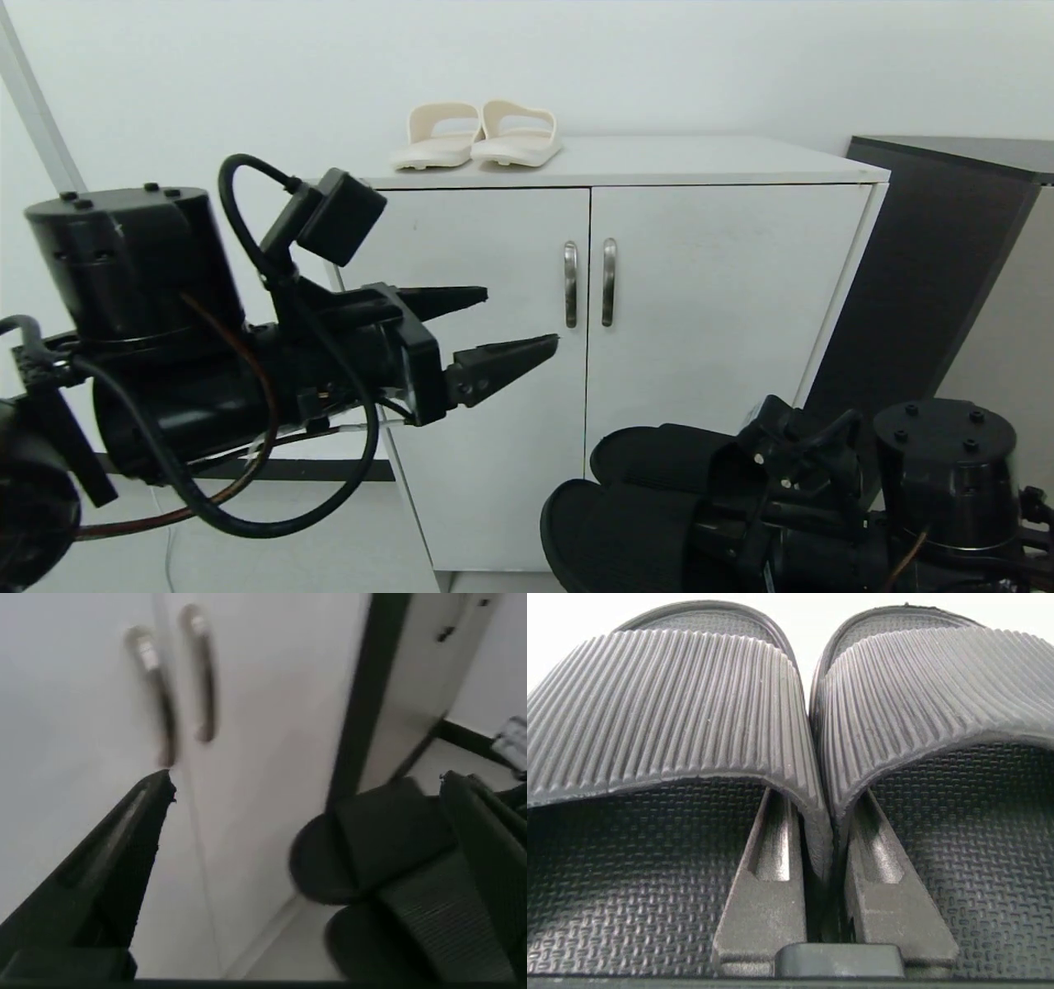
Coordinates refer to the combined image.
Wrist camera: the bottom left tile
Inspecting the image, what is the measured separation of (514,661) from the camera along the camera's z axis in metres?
0.90

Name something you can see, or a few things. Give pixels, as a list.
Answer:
- handles [153, 692]

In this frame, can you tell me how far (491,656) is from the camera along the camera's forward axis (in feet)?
3.06

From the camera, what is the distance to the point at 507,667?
0.92 m

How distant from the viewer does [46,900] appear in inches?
2.96

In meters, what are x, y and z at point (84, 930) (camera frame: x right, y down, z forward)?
(-0.036, 0.028, 0.071)

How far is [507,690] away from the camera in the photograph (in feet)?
3.12

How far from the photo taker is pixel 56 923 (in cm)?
7.0

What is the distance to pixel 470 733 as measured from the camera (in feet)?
3.59

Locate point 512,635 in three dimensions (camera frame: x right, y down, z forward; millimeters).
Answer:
(638, -399, 879)

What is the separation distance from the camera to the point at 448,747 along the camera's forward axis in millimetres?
1140
